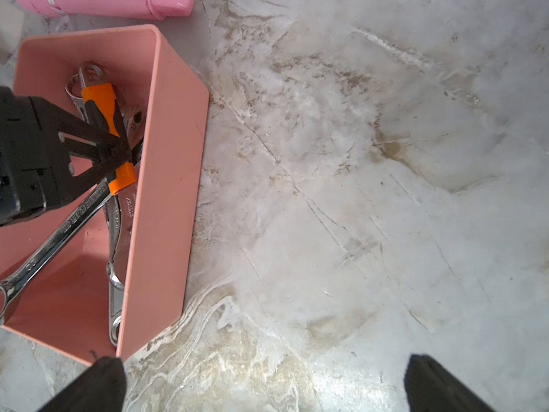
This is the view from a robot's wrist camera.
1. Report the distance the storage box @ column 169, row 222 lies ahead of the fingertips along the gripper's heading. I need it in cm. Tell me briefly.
About 14.9 centimetres.
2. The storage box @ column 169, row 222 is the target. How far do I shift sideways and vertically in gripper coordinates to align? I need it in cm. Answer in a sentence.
It's 8.2 centimetres to the left and 3.7 centimetres down in the gripper's frame.
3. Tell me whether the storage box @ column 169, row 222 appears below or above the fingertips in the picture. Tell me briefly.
In the picture, the storage box @ column 169, row 222 is above the fingertips.
